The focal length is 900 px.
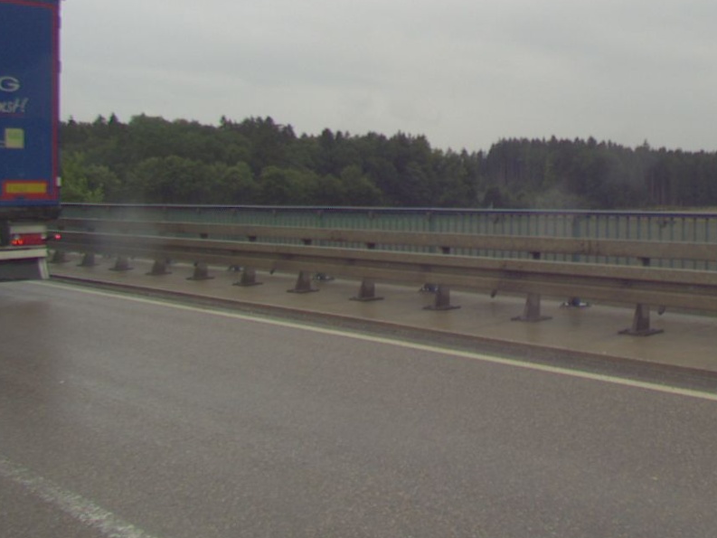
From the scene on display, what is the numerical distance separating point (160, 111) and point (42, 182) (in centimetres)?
161

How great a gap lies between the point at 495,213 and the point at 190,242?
6988 mm

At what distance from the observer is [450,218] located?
10978mm

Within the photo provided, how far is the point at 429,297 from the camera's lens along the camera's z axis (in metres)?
11.0

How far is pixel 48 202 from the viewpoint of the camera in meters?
12.0

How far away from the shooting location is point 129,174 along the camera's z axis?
1226cm

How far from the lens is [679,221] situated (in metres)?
8.25

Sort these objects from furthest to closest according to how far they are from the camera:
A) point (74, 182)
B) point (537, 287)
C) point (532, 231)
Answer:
1. point (74, 182)
2. point (532, 231)
3. point (537, 287)

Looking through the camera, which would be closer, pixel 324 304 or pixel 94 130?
pixel 324 304

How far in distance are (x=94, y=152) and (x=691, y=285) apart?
8.05 m

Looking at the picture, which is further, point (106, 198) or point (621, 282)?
point (106, 198)

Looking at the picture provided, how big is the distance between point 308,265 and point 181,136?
8.37ft

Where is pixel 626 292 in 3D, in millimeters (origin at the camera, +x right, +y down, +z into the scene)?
(2285, 222, 7542)

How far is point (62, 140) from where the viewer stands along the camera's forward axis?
12078 mm

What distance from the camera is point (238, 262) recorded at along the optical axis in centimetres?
1258

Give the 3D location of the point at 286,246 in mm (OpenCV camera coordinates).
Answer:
(-852, -283, 11742)

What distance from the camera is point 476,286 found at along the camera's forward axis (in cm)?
904

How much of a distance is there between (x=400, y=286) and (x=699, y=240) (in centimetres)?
502

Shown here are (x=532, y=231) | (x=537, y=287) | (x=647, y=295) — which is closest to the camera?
(x=647, y=295)

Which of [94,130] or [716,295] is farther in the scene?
[94,130]

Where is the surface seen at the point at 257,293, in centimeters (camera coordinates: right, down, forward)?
(-124, 28, 1233)

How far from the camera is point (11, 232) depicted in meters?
11.8

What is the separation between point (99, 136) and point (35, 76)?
1.06 m
